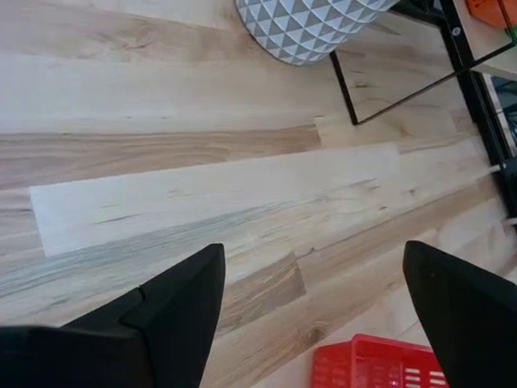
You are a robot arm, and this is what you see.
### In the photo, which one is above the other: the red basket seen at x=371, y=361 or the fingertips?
the fingertips

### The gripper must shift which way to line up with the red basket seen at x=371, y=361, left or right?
right

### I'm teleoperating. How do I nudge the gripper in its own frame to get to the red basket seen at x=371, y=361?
right: 7.7 cm; down: 21.6 cm; forward: 17.2 cm

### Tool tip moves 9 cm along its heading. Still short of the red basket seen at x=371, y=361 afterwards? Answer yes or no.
yes

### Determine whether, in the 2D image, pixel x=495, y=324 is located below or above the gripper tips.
below

